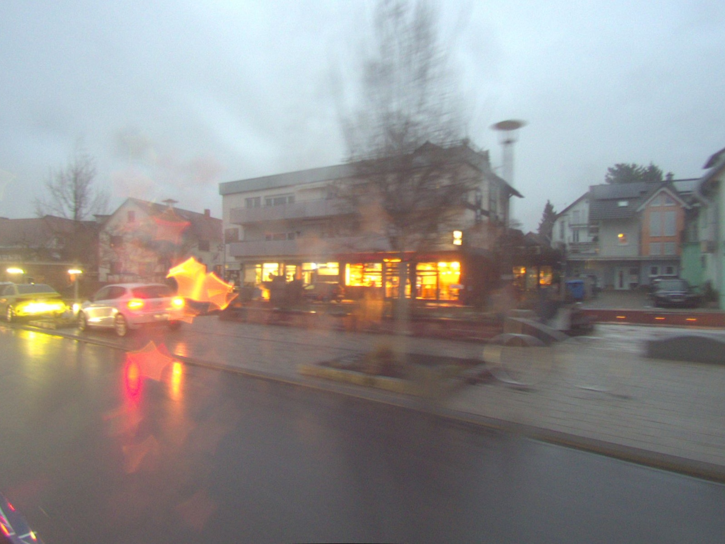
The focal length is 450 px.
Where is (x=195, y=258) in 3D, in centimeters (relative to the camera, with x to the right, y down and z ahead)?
(-1871, -151, 5014)

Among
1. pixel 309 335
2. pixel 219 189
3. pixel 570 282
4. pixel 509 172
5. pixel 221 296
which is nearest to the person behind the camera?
pixel 509 172

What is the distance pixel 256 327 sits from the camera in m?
14.5

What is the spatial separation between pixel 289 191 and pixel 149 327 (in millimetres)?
26551

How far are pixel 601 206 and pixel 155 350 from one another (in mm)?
42137

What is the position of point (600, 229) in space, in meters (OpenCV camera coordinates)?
(24.36, -4.27, 47.23)

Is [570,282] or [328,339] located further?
[570,282]

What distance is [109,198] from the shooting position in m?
16.4

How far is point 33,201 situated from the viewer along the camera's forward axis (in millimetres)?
15327

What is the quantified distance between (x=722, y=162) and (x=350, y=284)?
911 inches

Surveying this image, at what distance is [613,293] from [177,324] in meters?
40.7

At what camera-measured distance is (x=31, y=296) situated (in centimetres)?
1677

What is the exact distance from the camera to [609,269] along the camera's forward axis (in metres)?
42.2

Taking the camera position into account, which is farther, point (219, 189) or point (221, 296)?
point (219, 189)

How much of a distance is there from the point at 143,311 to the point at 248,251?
26.2 metres

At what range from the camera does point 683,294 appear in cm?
2360

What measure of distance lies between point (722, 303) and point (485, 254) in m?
16.5

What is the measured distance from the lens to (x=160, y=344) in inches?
469

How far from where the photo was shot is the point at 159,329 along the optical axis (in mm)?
12679

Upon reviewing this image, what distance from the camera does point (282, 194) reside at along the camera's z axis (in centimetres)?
3794

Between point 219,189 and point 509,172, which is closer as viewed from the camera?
point 509,172

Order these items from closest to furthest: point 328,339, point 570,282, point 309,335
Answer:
point 328,339 < point 309,335 < point 570,282

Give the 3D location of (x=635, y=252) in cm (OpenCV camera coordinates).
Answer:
(2419, -169, 4081)
